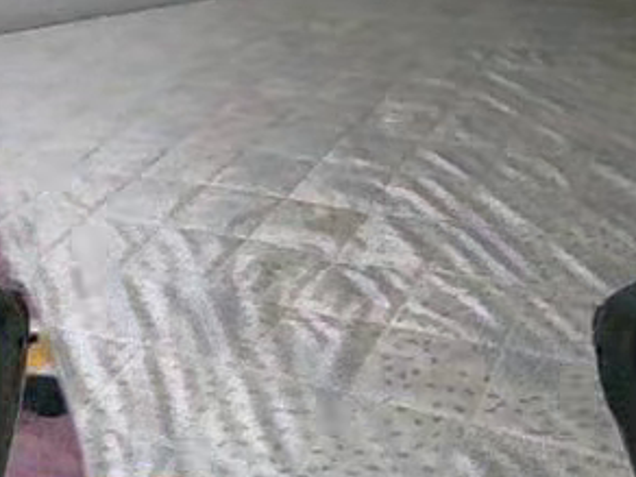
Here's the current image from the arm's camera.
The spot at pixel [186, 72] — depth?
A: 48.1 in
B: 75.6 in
A
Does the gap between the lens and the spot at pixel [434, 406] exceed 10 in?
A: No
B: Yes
B
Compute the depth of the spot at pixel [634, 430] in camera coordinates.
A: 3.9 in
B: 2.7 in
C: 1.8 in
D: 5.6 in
A
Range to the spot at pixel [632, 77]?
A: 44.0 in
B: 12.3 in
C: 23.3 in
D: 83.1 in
A
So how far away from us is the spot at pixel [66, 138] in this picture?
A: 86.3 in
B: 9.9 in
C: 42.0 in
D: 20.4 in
C
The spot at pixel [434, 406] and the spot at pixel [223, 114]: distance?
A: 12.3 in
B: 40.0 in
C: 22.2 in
C
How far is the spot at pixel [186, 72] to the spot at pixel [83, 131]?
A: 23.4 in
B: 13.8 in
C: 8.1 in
C
